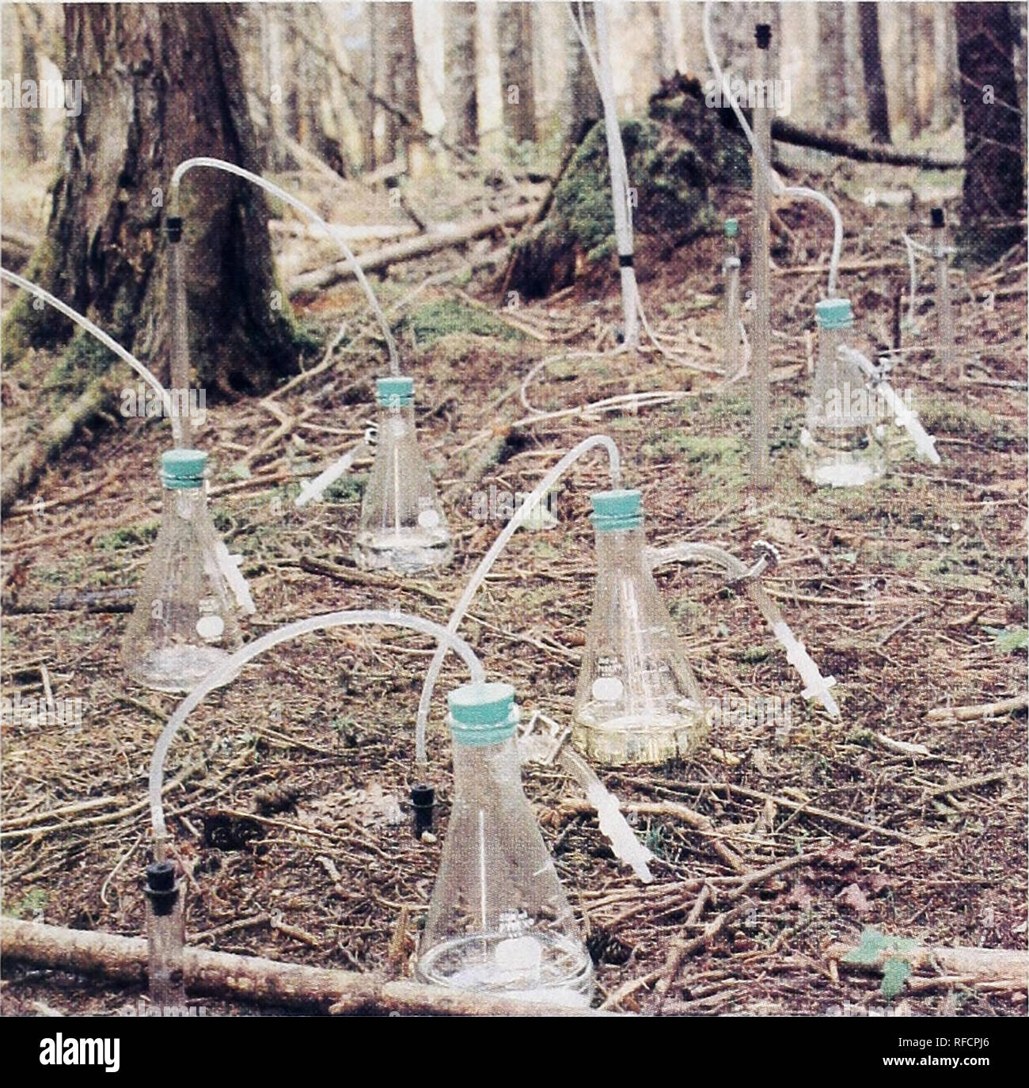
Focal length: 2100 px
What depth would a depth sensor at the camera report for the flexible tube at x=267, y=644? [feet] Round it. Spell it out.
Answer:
Six feet
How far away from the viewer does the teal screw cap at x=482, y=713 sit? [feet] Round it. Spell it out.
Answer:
Five feet
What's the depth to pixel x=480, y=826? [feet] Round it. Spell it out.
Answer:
Six feet
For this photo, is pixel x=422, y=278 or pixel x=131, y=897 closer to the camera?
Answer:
Pixel x=131, y=897
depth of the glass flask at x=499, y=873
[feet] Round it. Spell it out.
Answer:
Six feet
